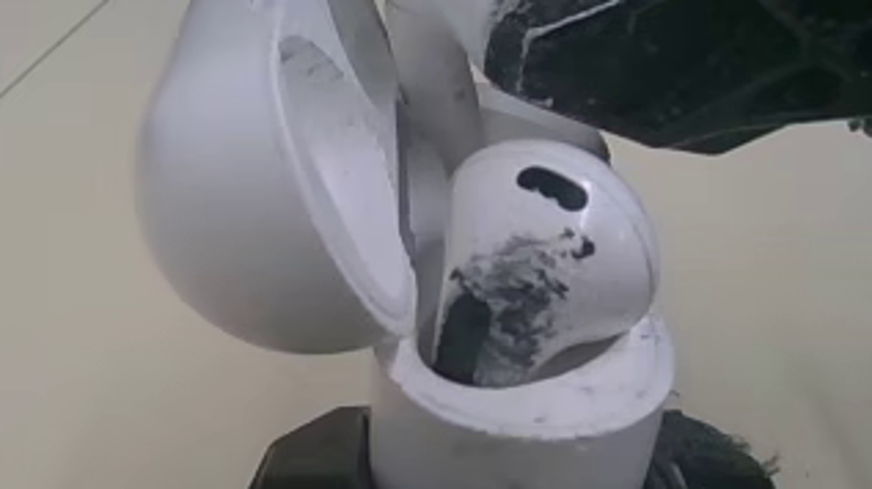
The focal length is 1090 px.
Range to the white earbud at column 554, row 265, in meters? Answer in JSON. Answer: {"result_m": 0.067}
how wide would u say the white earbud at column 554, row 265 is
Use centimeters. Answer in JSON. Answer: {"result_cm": 1.3}
